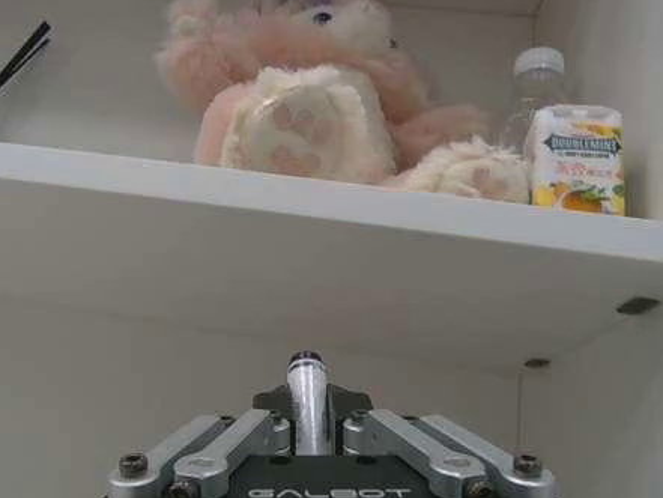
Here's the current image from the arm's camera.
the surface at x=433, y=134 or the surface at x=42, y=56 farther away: The surface at x=42, y=56
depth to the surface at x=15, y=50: 22.0 in
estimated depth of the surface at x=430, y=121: 16.1 in
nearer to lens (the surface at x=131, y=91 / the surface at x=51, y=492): The surface at x=51, y=492
